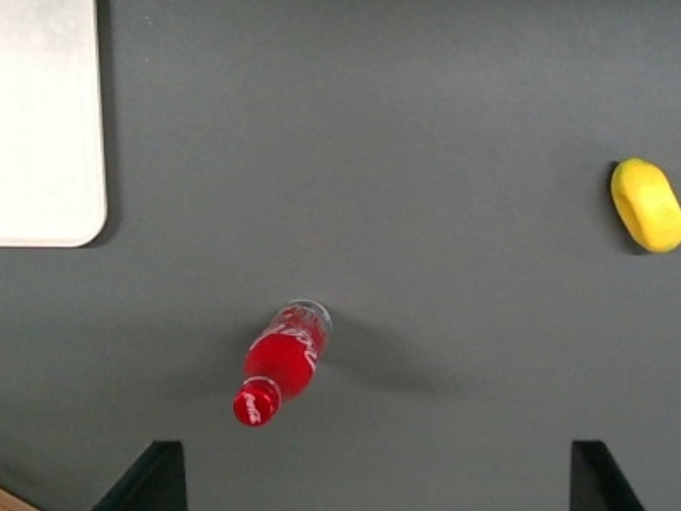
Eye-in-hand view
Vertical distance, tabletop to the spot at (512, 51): 0 mm.
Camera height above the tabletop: 597 mm.
